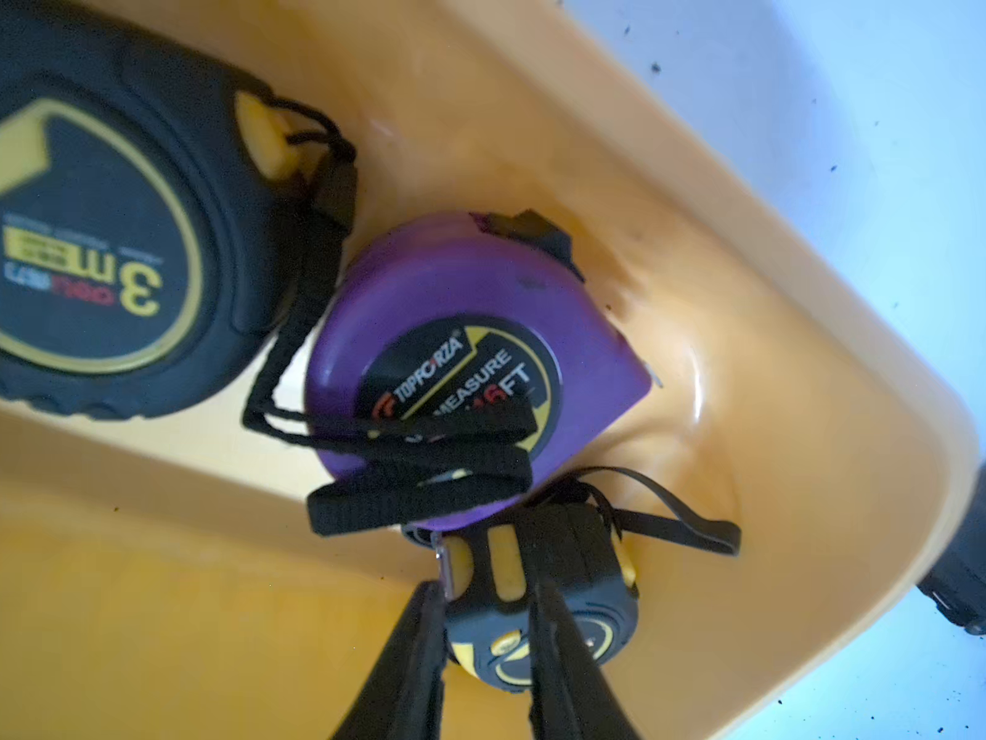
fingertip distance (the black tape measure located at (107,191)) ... 3.9 inches.
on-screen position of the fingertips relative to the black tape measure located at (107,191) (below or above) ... Below.
